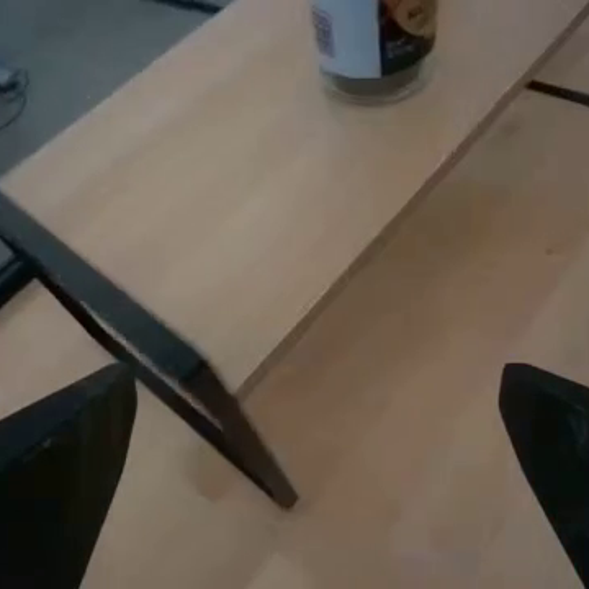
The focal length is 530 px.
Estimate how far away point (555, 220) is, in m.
0.378
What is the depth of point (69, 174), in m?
0.281
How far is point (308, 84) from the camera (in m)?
0.284
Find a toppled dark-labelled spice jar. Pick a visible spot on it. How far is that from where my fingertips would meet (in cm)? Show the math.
Where the fingertips would meet: pixel (322, 392), depth ≈ 11.0 cm
Toppled dark-labelled spice jar: pixel (377, 33), depth ≈ 23.2 cm
Ahead = object depth − fingertip depth = 23.2 − 11.0 = 12.2 cm
Right of the fingertips ≈ 3.5 cm
Down from the fingertips ≈ -13.7 cm
Distance = √(ahead² + right² + down²) = √(12.2² + 3.5² + (-13.7)²) = 18.7 cm
